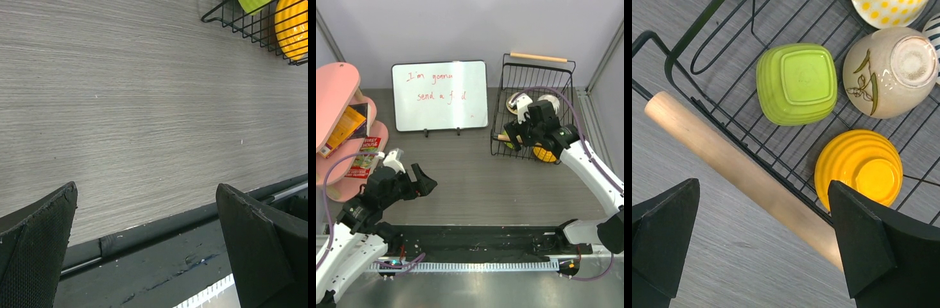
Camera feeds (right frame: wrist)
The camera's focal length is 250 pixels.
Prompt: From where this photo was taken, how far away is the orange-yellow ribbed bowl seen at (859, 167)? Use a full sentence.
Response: The orange-yellow ribbed bowl seen at (859, 167) appears at a camera distance of 30.2 centimeters.

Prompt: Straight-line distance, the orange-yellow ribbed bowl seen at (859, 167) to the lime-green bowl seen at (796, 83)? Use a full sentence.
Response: A string stretched from the orange-yellow ribbed bowl seen at (859, 167) to the lime-green bowl seen at (796, 83) would measure 12.5 centimeters.

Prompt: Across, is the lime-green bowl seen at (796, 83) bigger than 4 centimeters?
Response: yes

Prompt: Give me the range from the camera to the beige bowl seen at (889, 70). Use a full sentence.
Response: From the viewpoint of this photo, the beige bowl seen at (889, 70) is 28.5 centimeters away.

